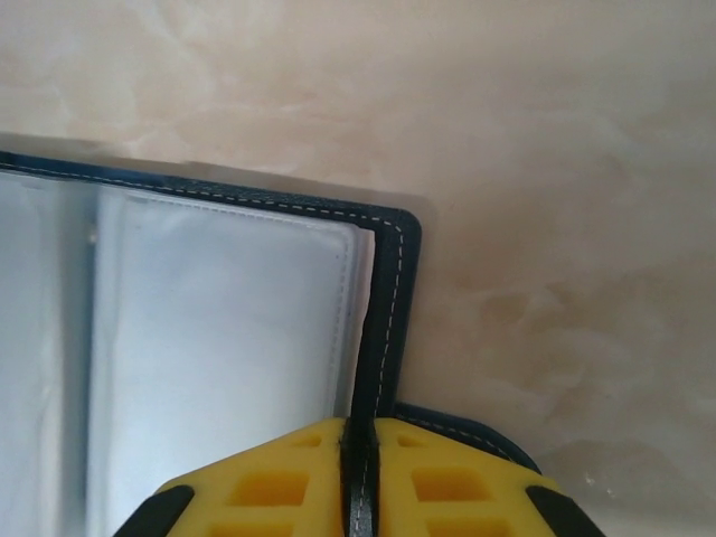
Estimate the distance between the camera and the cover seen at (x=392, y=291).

3.6 in.

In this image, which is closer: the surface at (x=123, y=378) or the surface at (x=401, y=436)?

That would be the surface at (x=401, y=436).

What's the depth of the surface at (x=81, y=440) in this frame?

The depth is 4.3 in.

